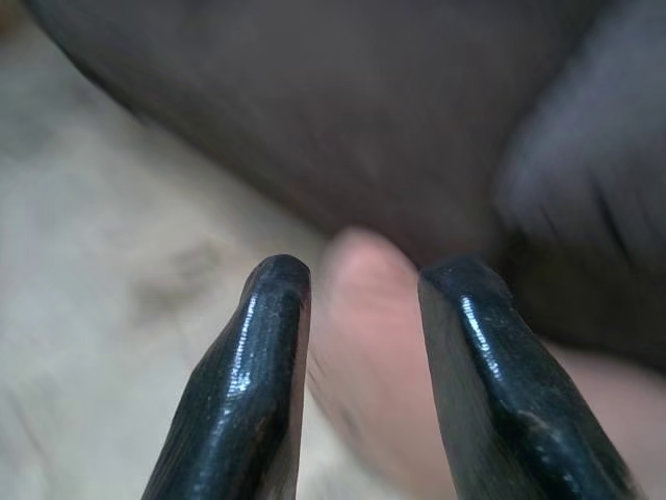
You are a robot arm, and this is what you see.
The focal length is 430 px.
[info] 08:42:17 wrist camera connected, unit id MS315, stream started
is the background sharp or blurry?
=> blurry, out of focus
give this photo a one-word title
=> gripper
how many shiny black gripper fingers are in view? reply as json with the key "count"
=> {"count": 2}
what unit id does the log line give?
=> MS315
how much behind the point at 623,28 is the point located at 369,345
Answer in centimetres. Tell me briefly.
=> That's about 14.4cm.
